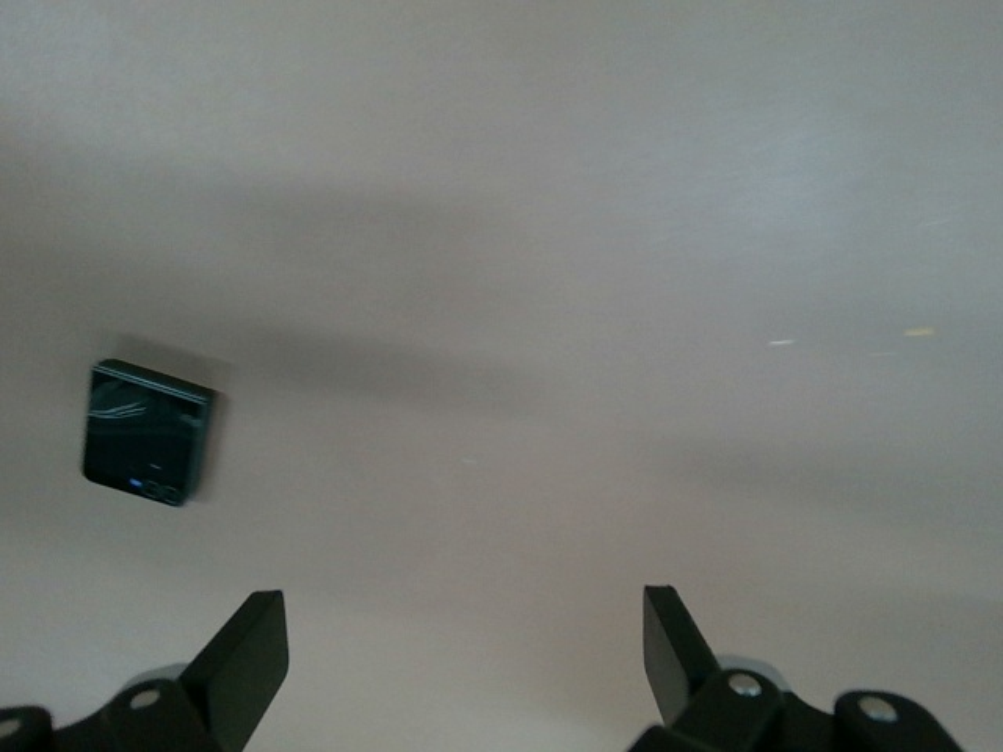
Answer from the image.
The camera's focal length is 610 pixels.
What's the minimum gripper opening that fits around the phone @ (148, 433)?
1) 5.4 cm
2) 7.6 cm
2
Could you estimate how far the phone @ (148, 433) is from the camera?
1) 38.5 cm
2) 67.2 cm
1
